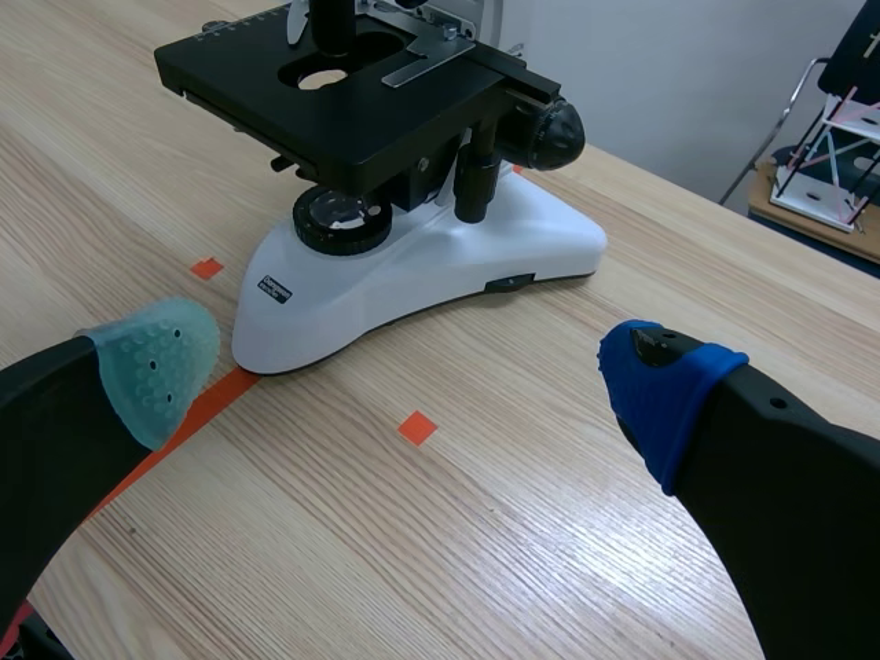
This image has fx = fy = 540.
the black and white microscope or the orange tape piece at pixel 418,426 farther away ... the orange tape piece
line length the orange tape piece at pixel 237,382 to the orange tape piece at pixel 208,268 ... 11.4cm
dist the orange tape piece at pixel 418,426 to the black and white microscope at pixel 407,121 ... 19.6cm
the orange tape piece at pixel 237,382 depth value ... 36.4cm
